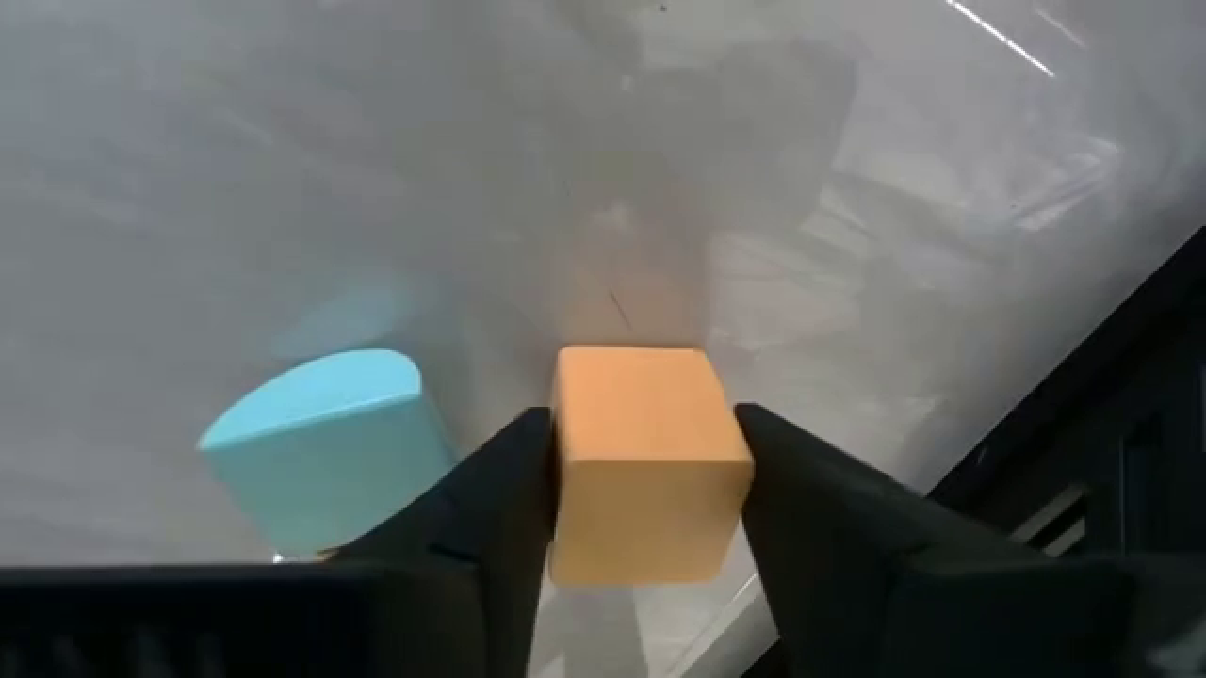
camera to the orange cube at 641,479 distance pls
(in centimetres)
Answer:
About 9.2 cm.
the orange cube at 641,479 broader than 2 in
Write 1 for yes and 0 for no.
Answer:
0
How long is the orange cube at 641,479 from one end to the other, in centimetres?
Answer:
About 4.2 cm.
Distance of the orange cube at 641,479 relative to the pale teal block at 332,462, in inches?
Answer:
About 2.2 in.
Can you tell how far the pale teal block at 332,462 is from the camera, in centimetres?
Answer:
About 10.8 cm.
